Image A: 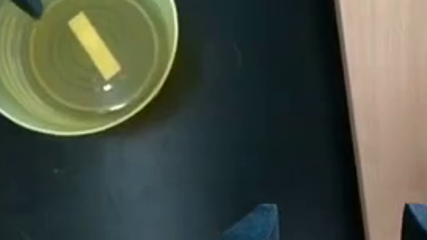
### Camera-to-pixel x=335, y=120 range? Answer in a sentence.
Measured from the camera, pixel x=335, y=120 is 0.336 m away.

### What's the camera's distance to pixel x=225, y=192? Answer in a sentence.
The distance from the camera to pixel x=225, y=192 comes out to 0.336 m.

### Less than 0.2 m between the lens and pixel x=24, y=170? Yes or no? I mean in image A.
No

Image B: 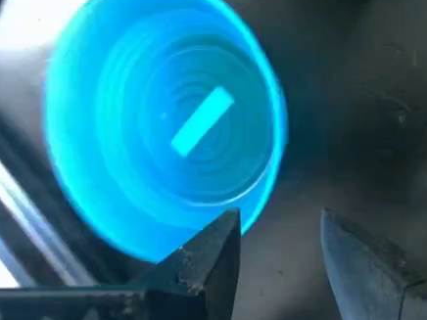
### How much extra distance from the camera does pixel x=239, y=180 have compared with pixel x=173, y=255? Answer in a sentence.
From the viewpoint, pixel x=239, y=180 is farther than pixel x=173, y=255 by approximately 0.104 m.

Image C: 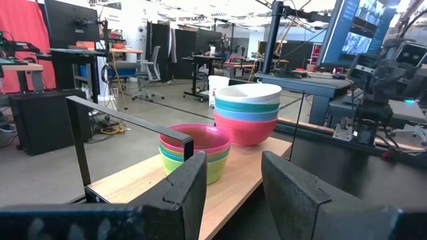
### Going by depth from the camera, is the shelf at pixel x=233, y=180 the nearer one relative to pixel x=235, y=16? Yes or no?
Yes

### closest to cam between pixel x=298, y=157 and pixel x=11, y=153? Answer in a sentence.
Measured from the camera, the closer of pixel x=298, y=157 and pixel x=11, y=153 is pixel x=298, y=157.

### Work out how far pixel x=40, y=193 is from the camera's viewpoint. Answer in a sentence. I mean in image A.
Looking through the camera, pixel x=40, y=193 is about 0.345 m away.

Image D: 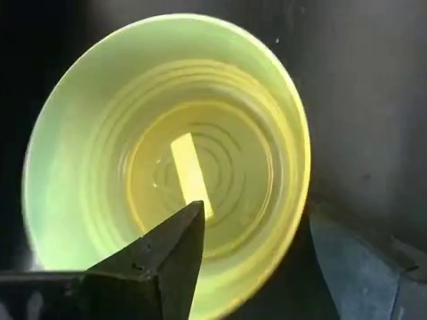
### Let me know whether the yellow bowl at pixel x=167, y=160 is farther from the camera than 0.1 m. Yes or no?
Yes

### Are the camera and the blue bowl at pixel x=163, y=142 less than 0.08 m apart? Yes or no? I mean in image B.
No

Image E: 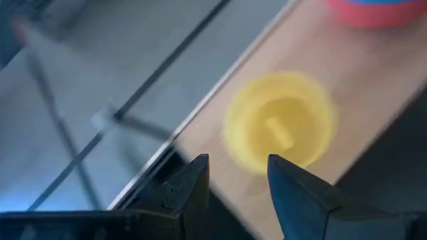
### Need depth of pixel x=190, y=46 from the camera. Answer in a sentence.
From the viewpoint of this photo, pixel x=190, y=46 is 1.546 m away.

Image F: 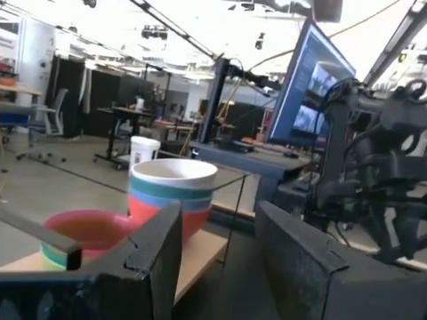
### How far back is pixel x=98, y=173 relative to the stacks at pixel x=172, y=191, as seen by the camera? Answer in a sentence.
Relative to the stacks at pixel x=172, y=191, pixel x=98, y=173 is further back by 3.253 m.

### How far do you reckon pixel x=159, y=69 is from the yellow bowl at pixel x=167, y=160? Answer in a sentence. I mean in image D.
Pixel x=159, y=69 and the yellow bowl at pixel x=167, y=160 are 0.047 m apart.

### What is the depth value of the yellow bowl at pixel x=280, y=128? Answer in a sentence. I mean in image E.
The image puts the yellow bowl at pixel x=280, y=128 at a depth of 0.297 m.

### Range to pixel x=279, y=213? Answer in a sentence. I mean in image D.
From the lens, pixel x=279, y=213 is about 0.128 m away.

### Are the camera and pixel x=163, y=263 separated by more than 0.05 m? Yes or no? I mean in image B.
Yes

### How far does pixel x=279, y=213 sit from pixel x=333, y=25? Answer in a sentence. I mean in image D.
Going straight from pixel x=333, y=25 to pixel x=279, y=213 covers 0.097 m.

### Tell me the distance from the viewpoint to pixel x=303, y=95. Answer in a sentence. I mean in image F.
The camera is separated from pixel x=303, y=95 by 1.027 m.

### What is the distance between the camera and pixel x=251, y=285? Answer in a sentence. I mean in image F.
In camera coordinates, pixel x=251, y=285 has a depth of 0.500 m.

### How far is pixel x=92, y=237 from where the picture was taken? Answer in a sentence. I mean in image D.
Pixel x=92, y=237 lies at roughly 0.138 m from the camera.

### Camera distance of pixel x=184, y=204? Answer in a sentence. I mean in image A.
From the look of it, pixel x=184, y=204 is 0.337 m from the camera.

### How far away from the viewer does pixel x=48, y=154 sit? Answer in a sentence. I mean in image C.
The range from the camera to pixel x=48, y=154 is 1.975 m.

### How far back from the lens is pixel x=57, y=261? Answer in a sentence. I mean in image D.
From where the picture was taken, pixel x=57, y=261 is about 0.120 m away.

